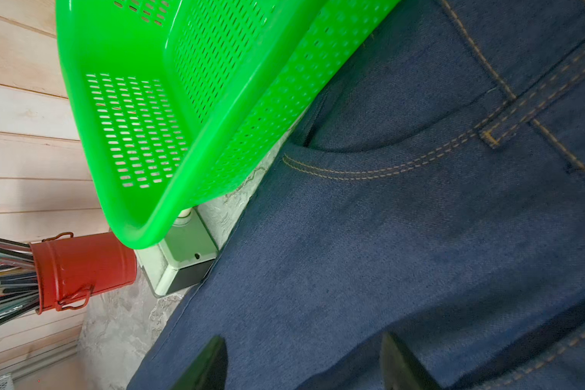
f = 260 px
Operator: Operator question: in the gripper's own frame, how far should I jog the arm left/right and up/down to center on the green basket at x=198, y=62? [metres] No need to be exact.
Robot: left: 0.12m, up: 0.09m
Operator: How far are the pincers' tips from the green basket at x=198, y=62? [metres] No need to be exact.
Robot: 0.28m
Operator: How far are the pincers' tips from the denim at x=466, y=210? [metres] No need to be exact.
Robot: 0.11m
